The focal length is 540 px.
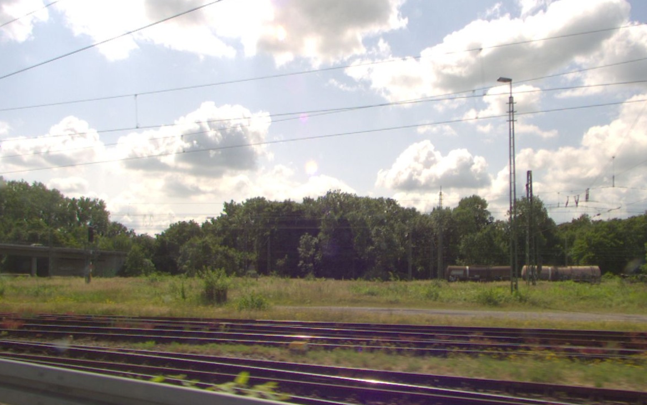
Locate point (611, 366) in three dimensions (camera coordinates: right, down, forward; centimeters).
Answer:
(513, 280, 934)

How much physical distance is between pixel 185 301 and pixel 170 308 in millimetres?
3629

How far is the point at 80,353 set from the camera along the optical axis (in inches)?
449

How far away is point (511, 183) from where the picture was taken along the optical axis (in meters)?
31.6

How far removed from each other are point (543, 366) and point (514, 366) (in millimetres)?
543

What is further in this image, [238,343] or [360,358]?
[238,343]

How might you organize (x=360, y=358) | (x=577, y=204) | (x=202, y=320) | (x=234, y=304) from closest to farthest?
(x=360, y=358) < (x=202, y=320) < (x=234, y=304) < (x=577, y=204)

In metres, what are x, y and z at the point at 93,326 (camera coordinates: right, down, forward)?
(-7.06, 3.66, 16.57)

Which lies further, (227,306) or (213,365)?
(227,306)

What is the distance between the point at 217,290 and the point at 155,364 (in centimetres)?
1549

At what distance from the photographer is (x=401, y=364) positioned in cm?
1030

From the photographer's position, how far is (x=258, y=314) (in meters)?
21.0

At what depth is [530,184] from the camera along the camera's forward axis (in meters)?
57.6

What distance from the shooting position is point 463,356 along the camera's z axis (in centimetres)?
1054

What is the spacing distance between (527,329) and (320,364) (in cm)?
995

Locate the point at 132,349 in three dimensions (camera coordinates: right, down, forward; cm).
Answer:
(-400, 297, 1127)

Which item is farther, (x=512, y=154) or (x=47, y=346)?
(x=512, y=154)

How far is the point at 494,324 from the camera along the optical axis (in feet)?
59.4

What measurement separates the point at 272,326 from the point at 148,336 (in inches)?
177

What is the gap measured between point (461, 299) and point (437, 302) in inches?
60.6

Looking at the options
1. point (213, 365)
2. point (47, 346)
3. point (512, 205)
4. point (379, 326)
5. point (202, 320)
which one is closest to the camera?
point (213, 365)

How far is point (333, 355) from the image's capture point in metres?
11.0

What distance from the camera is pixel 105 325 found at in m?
16.5
